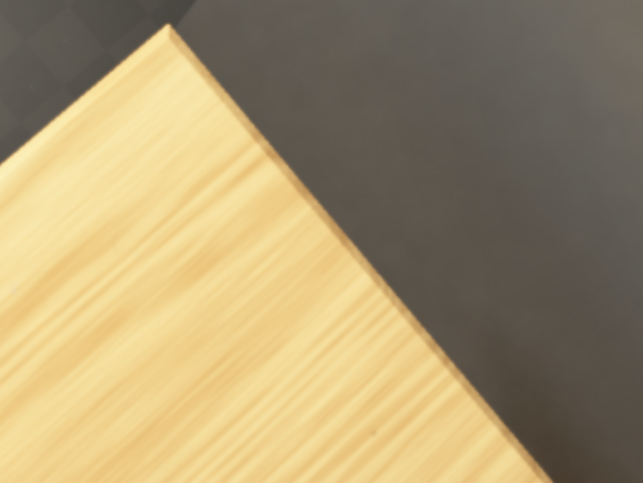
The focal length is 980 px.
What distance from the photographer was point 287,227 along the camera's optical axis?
0.18 metres

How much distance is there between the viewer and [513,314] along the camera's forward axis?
358 mm

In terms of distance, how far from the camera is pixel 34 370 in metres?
0.17

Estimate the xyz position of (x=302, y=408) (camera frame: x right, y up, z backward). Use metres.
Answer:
(-0.003, -0.031, -0.182)

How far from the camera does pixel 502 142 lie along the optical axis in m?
0.25

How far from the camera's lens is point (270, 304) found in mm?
179

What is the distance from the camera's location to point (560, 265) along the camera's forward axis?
28.0 centimetres

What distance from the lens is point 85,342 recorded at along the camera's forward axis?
17.1cm

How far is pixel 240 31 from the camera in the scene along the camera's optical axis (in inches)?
14.85

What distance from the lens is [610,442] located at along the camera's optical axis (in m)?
0.38
